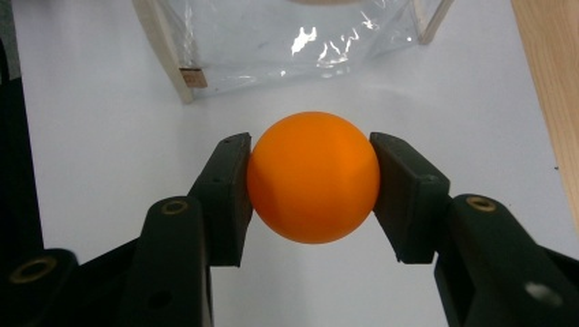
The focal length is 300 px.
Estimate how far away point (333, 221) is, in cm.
8.9
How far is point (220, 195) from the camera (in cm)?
7.7
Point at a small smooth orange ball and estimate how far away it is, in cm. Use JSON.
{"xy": [312, 168], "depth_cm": 8.8}
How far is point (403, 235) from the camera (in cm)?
8.2
